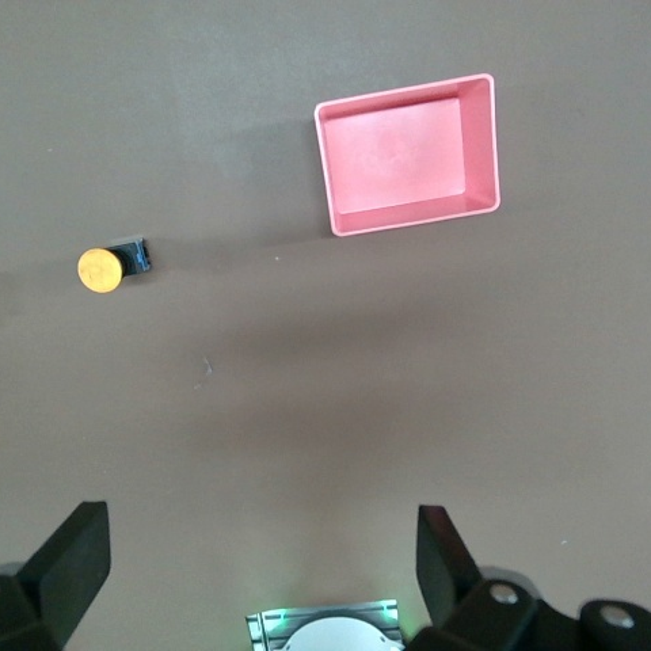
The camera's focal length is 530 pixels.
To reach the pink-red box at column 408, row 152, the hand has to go right.
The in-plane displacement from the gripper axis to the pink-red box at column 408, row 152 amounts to 0.114 m to the right and 0.185 m up.
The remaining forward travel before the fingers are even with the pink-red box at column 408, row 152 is 0.354 m.
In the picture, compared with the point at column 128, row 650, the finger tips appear higher.
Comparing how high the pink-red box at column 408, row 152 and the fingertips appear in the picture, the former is higher.
